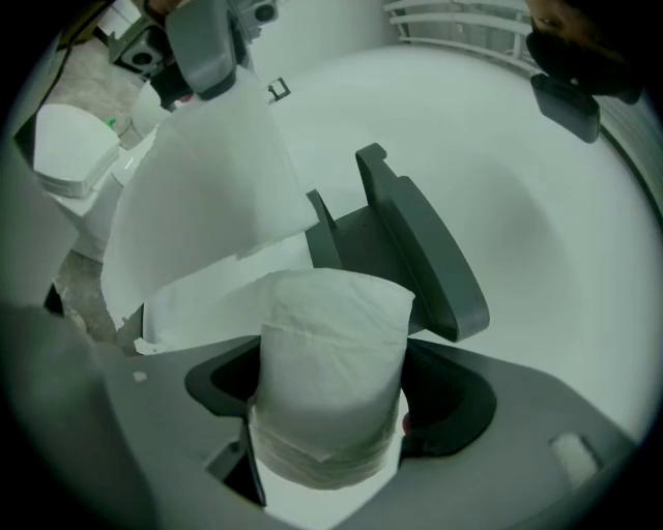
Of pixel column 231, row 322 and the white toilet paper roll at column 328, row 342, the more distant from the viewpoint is pixel column 231, row 322.
